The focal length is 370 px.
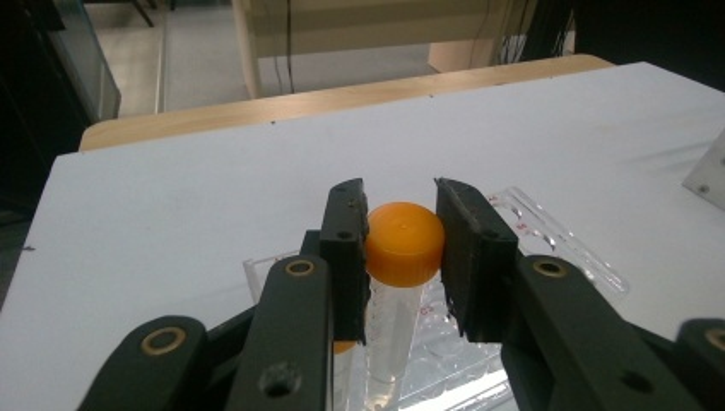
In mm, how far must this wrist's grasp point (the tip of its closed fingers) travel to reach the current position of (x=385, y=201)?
201

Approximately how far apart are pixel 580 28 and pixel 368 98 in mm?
1313

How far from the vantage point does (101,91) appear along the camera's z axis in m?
1.48

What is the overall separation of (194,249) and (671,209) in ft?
1.28

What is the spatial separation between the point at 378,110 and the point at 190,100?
179.3 centimetres

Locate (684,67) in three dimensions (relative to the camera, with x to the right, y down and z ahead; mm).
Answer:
(939, -401, 1072)

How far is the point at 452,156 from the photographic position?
1.201 feet

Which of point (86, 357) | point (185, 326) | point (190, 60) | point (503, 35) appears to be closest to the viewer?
point (185, 326)

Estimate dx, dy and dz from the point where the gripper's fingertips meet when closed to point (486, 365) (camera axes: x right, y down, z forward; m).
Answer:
(0.059, 0.087, 0.094)

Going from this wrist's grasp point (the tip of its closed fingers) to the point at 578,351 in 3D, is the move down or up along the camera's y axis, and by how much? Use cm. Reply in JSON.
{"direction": "down", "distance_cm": 1.9}

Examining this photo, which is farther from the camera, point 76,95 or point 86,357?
point 76,95

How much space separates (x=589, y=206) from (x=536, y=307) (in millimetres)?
303

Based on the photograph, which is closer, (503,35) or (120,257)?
(120,257)

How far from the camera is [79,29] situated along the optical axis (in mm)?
1350

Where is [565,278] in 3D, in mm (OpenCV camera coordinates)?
(38, 14, 69)

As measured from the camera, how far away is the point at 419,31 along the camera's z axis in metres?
1.61

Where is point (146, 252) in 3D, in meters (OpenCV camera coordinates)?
(-0.152, 0.033, 0.260)

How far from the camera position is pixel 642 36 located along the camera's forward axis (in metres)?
1.17

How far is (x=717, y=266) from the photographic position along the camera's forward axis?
0.891ft

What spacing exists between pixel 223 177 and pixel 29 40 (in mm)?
1127

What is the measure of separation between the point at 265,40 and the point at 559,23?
1133mm

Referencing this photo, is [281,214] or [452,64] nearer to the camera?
[281,214]

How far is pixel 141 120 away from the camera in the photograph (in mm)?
436

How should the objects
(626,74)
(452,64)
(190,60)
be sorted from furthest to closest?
(190,60), (452,64), (626,74)

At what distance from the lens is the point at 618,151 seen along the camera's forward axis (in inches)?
15.16

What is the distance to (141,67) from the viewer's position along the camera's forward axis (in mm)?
2218

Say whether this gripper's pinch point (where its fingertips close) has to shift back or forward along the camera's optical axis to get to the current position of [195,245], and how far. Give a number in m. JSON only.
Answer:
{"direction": "forward", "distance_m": 0.156}
